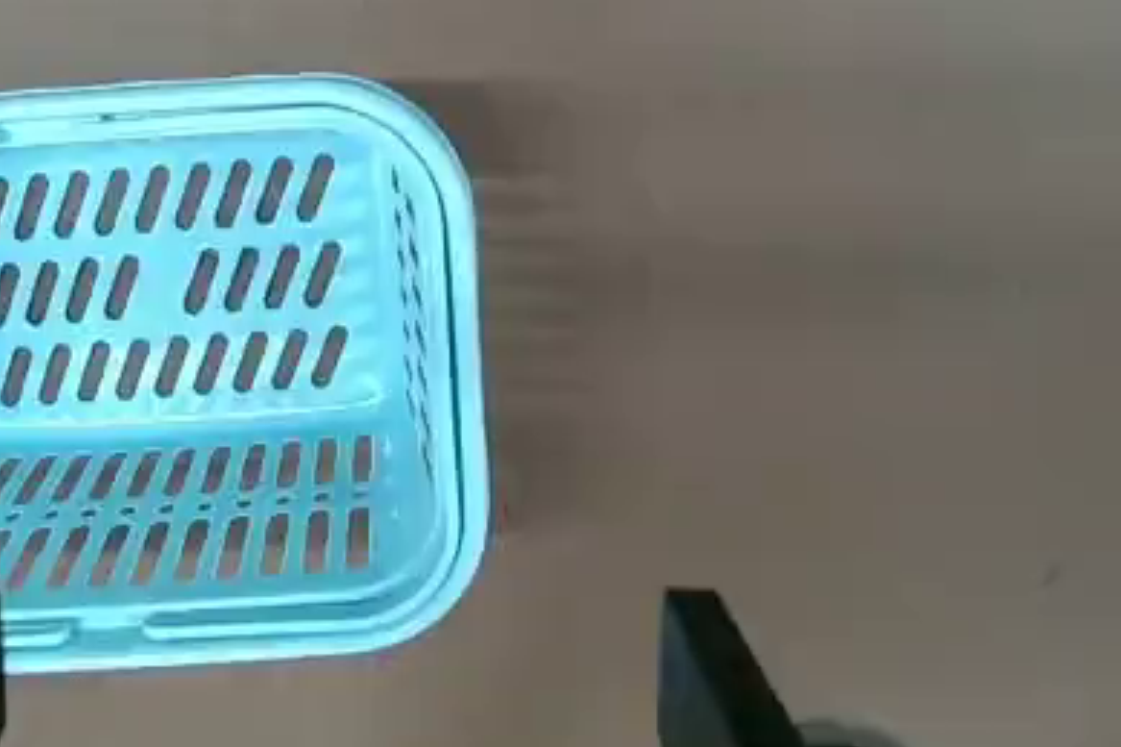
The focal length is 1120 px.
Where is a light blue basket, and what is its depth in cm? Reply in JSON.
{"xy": [119, 356], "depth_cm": 61.9}
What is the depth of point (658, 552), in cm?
64.6
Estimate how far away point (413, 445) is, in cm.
56.0
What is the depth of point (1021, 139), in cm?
59.4
